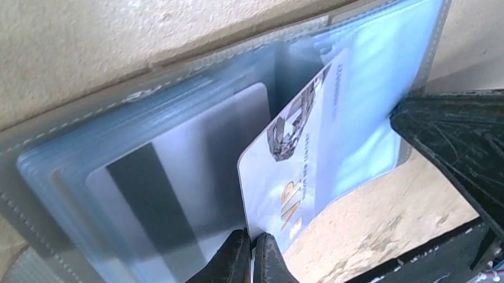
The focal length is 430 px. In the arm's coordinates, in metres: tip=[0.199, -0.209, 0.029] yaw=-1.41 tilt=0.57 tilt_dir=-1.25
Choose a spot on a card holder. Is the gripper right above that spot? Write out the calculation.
Card holder: at (105, 176)
Where the gripper would land: (233, 213)
Error right in the picture ~ -0.037 m
Error up in the picture ~ 0.037 m
Picture right, in the arm's axes = (cos(yaw), sin(yaw)) = (cos(-1.41), sin(-1.41)) = (0.160, -0.987)
Picture up, in the arm's axes = (-sin(yaw), cos(yaw)) = (0.987, 0.160)
Move = error right * picture right + error up * picture up = -0.037 * (0.160, -0.987) + 0.037 * (0.987, 0.160) = (0.031, 0.042) m
New position = tip + move = (0.199, -0.209) + (0.031, 0.042) = (0.230, -0.167) m
Length of the move = sqrt(0.031**2 + 0.042**2) = 0.052 m
Lined up (within 0.02 m)? 0.052 >= 0.02, so no
